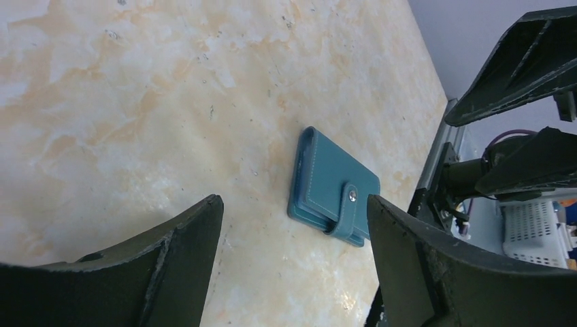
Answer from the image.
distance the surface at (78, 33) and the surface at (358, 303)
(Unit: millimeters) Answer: 287 millimeters.
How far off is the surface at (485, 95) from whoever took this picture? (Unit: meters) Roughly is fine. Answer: 0.19 meters.
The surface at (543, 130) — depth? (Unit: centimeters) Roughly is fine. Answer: 24 centimeters.
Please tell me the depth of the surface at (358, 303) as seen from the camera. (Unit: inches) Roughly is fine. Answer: 11 inches.
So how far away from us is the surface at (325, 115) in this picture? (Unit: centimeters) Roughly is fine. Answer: 30 centimeters.
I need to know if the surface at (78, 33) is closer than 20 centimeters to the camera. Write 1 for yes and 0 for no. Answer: 1
